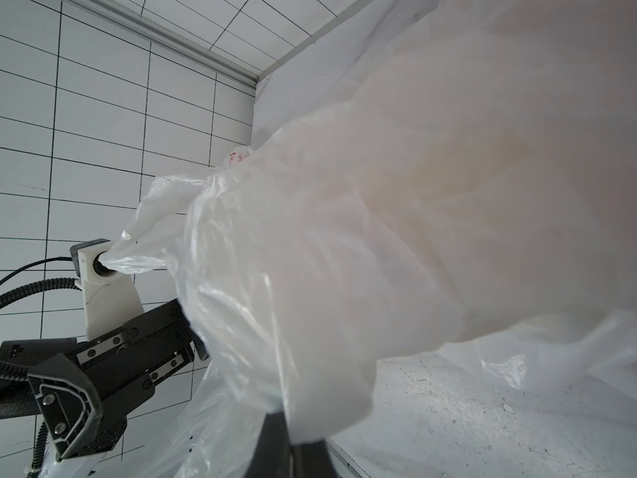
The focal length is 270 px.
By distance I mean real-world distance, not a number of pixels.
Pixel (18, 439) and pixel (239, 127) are 847 mm apart.
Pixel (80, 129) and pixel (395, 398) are 769 mm apart.
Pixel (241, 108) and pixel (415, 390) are 768 mm apart.
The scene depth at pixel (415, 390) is 370 mm.
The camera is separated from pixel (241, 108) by 771 mm.
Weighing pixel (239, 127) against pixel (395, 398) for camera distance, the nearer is pixel (395, 398).
